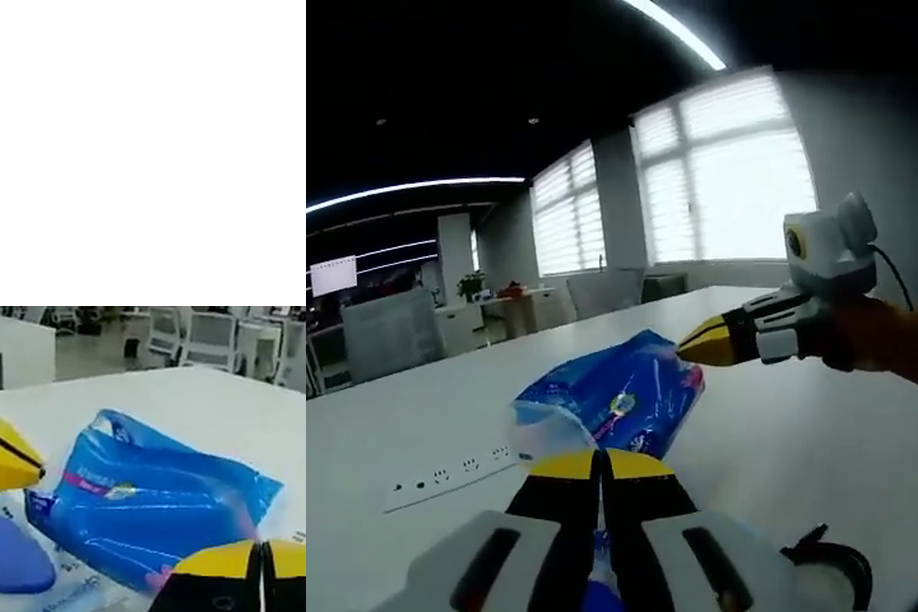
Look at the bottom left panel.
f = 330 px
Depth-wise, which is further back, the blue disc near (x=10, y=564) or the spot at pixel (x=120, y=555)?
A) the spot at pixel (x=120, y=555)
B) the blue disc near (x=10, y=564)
B)
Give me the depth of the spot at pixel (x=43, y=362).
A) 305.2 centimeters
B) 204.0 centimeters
B)
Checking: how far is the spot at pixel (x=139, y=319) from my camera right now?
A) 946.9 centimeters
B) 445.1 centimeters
B)
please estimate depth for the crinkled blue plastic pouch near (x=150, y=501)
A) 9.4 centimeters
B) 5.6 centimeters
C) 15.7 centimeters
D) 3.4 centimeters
C)
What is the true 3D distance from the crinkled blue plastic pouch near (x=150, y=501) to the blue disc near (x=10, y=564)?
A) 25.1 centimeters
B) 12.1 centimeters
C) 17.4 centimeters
C)
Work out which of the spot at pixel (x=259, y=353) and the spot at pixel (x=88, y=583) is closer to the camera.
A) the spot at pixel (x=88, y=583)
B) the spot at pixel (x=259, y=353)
A)
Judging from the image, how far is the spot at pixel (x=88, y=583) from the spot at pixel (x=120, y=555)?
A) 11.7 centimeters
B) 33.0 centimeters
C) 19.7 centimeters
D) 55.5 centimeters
A)
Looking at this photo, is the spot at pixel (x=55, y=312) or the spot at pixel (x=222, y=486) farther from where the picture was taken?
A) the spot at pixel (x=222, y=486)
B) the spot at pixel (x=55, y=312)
B)
